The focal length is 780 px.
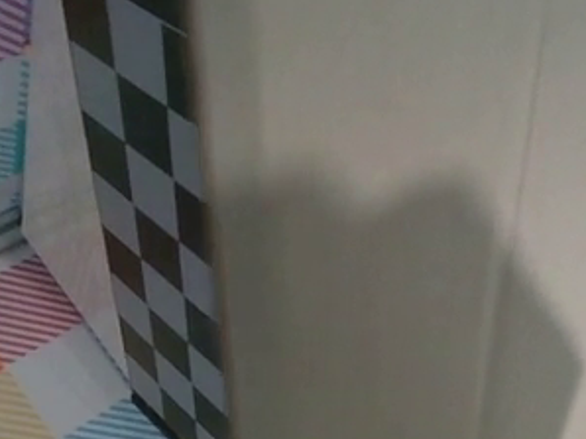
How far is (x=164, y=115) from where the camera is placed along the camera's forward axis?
35.6 cm

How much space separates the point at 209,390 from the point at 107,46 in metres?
0.208

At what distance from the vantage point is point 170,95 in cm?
34.5

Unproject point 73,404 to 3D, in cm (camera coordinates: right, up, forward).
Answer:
(-21.2, -17.9, 73.8)

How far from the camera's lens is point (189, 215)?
38.1 cm

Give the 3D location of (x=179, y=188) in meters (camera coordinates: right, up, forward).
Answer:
(-0.054, 0.014, 0.375)

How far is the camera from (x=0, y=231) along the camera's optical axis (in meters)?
0.768

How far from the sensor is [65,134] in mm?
559

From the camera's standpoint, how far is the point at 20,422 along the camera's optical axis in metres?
0.713

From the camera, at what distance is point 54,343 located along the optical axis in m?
0.761

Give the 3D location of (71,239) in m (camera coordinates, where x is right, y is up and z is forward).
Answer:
(-0.184, -0.017, 0.651)

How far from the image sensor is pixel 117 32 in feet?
1.168

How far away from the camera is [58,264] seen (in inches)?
27.89
